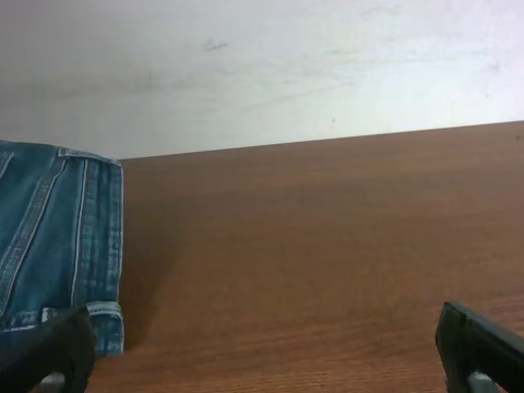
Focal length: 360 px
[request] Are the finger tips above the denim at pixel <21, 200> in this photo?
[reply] No.
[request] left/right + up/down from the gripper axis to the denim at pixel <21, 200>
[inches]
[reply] Left by 8.0 inches, then down by 2.2 inches.
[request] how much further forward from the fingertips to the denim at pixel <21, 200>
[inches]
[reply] 7.3 inches.
